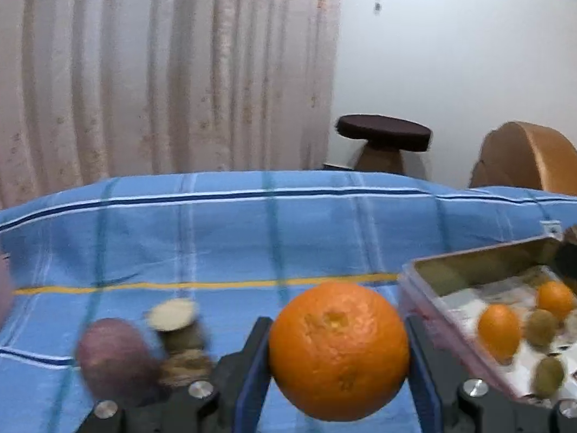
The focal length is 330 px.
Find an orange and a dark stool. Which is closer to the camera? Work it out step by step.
Orange: at (337, 341), depth ≈ 9.0 cm
Dark stool: at (388, 136), depth ≈ 185.7 cm
Comparison: 9.0 < 185.7
Answer: orange
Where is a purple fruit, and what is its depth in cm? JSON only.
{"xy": [117, 363], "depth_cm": 12.7}
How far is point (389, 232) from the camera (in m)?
0.289
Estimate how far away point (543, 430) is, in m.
0.061
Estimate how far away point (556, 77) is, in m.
1.840
